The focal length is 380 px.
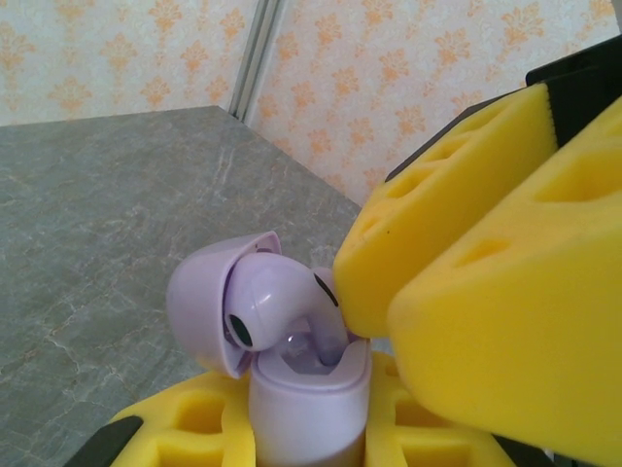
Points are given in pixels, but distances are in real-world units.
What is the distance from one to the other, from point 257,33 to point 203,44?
4.55 inches

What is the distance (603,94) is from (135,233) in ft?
1.44

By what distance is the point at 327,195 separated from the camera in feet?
2.21

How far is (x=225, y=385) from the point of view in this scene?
6.9 centimetres

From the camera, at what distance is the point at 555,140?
8.4cm

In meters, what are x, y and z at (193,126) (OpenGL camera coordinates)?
(-0.201, 0.191, -0.680)

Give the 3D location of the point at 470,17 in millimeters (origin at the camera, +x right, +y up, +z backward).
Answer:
(239, 315, -550)

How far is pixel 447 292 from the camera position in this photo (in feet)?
0.14

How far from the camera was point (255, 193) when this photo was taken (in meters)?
0.59

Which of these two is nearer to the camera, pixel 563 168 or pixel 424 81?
pixel 563 168

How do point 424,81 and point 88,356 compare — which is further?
point 424,81

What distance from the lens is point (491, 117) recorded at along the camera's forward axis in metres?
0.09

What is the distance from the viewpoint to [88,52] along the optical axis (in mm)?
527

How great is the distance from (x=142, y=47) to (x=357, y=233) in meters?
0.64

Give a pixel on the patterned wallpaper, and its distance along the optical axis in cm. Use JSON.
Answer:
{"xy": [408, 78], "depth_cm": 62.5}

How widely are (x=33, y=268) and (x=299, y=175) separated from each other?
43.6 centimetres

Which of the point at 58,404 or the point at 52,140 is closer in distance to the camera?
the point at 58,404

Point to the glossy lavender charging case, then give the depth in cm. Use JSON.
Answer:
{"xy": [311, 409], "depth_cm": 5.5}

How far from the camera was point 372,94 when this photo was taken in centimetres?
66.8
